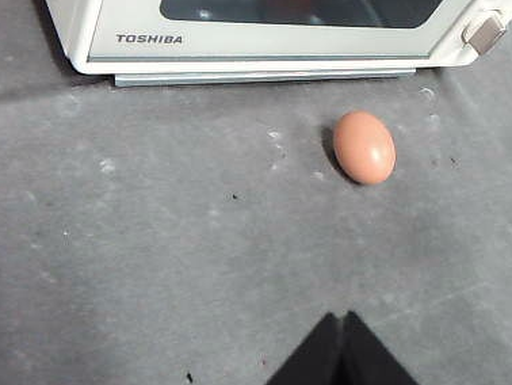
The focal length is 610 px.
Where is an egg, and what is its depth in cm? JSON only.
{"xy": [363, 143], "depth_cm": 45.2}
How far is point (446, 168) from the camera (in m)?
0.530
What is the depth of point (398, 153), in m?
0.512
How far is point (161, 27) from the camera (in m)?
0.374
